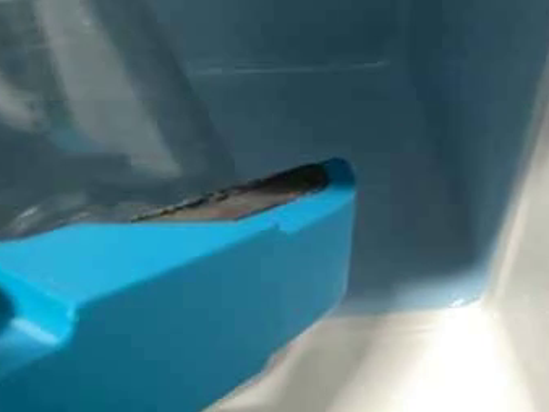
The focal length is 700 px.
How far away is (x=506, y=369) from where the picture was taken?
7.31 inches

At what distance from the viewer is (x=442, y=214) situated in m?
0.230

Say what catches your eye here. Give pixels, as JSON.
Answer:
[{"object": "flask", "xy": [41, 78]}]

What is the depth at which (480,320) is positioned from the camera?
0.200m

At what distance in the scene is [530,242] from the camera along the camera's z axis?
0.173 m

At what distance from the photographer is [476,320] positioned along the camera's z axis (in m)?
0.200

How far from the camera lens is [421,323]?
0.202 metres

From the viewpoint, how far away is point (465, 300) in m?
0.206

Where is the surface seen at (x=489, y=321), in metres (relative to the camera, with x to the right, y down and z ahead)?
(0.063, 0.034, 0.198)

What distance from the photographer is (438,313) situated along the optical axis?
20.4 cm
